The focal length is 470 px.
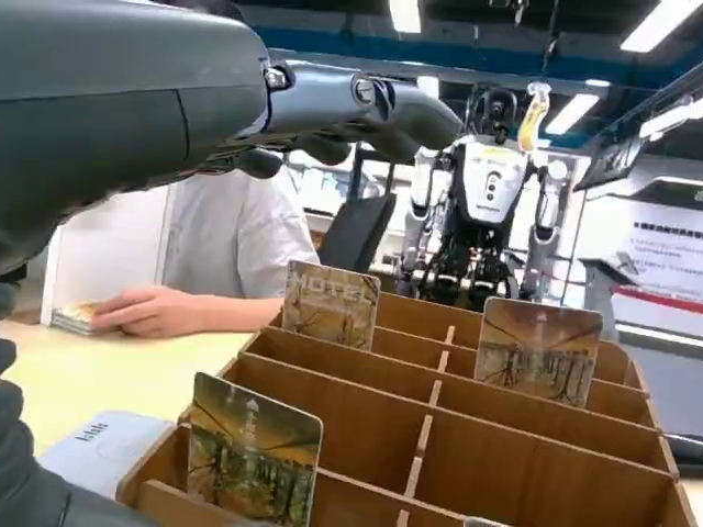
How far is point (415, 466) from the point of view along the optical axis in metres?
0.181

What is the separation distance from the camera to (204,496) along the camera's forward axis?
0.588 feet

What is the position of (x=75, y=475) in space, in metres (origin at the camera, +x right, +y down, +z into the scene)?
(-0.138, 0.106, 0.229)

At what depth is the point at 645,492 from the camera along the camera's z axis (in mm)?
183

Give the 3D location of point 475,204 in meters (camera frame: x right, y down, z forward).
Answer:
(0.495, -0.235, 1.917)

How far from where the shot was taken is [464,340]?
27.0 cm

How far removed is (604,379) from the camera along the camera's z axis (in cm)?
24.8

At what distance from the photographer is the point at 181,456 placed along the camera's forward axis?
19.3 centimetres

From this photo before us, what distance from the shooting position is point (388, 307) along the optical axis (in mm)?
284

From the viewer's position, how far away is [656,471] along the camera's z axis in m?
0.183

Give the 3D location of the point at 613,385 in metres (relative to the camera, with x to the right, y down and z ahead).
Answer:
(0.124, 0.058, 0.225)

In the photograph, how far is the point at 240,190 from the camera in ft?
2.347
